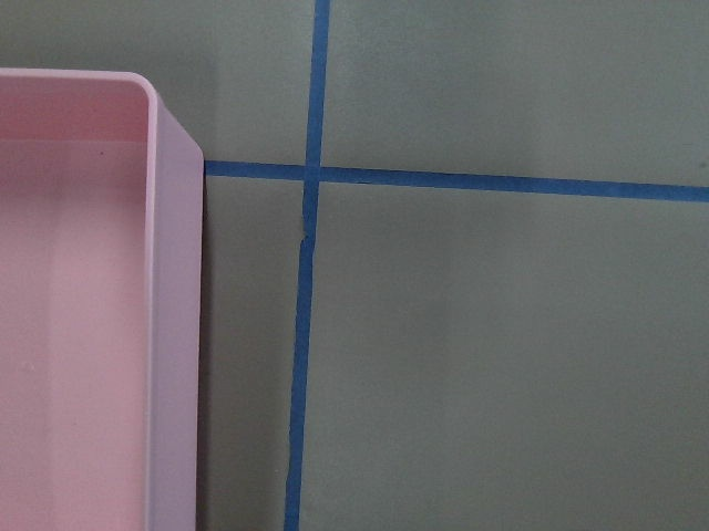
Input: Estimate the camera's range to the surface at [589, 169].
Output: Close to 34.7 centimeters.
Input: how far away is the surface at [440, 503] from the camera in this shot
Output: 34.8 centimeters, roughly.
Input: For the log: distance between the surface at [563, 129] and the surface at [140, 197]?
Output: They're about 28.9 centimeters apart.
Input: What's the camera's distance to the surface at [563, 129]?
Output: Somewhere near 34.6 centimeters.
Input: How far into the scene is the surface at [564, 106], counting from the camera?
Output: Approximately 34.6 centimeters.
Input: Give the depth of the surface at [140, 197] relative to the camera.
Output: Around 34.4 centimeters.
